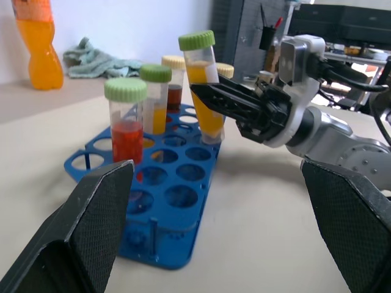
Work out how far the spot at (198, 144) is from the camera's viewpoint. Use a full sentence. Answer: The camera is separated from the spot at (198, 144) by 10.7 inches.
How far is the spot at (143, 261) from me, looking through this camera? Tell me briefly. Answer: The spot at (143, 261) sits 7.2 inches from the camera.
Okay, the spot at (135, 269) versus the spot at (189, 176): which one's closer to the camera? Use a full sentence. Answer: From the camera's viewpoint, the closer of the spot at (135, 269) and the spot at (189, 176) is the spot at (135, 269).
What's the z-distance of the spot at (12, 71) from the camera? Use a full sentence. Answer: The camera sees the spot at (12, 71) at a depth of 19.9 inches.
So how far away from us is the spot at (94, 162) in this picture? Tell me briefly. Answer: The spot at (94, 162) is at a depth of 10.2 inches.
